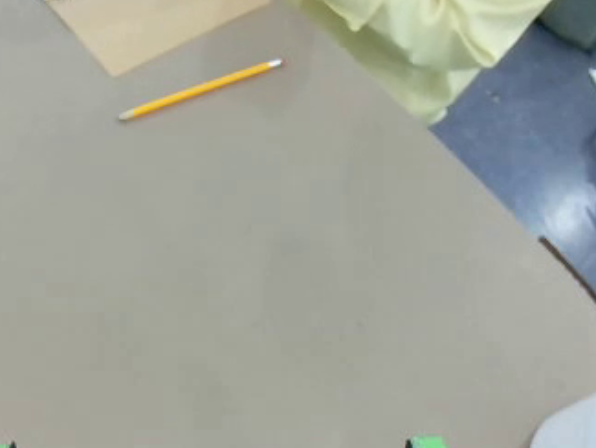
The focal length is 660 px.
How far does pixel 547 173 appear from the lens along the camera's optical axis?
1.901 metres

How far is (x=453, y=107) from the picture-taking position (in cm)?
194.6

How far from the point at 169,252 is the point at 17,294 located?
13.4 cm

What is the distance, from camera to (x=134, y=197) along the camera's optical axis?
1.885 ft

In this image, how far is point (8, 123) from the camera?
0.586 meters

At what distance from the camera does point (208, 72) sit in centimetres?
65.7

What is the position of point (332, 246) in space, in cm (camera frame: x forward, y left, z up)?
(58.9, -3.1, -2.0)

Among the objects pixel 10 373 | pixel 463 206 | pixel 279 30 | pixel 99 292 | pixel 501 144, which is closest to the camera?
pixel 10 373

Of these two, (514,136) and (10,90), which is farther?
(514,136)

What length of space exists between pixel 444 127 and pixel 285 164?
4.489 ft

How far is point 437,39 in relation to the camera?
0.716 meters

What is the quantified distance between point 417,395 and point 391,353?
0.042 m

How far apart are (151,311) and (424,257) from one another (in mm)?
250

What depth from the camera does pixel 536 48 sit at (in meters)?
2.162

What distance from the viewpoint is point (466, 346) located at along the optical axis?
57.0 cm

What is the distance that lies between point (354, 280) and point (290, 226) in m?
0.074

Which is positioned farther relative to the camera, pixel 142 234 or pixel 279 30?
pixel 279 30

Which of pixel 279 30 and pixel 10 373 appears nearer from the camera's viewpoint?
pixel 10 373

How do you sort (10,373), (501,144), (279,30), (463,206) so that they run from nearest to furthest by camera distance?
(10,373) < (463,206) < (279,30) < (501,144)

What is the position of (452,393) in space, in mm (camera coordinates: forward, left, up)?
(546, -133, -142)

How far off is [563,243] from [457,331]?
136.8 cm

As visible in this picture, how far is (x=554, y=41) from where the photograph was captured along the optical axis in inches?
86.77

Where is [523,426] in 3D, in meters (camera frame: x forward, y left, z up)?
(0.544, -0.201, -0.173)
